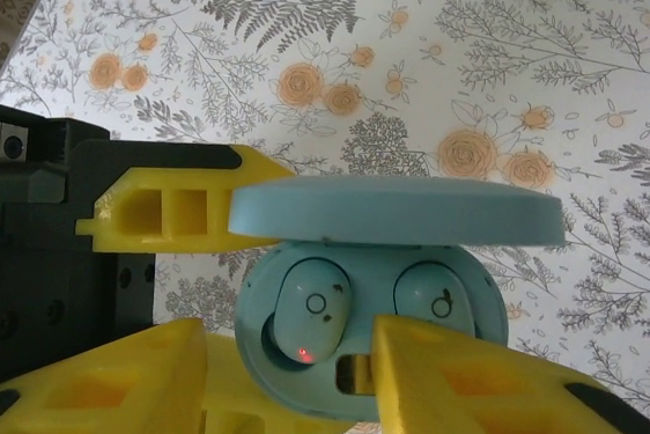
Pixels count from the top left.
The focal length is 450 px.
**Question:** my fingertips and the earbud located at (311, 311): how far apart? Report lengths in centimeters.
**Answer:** 0.9

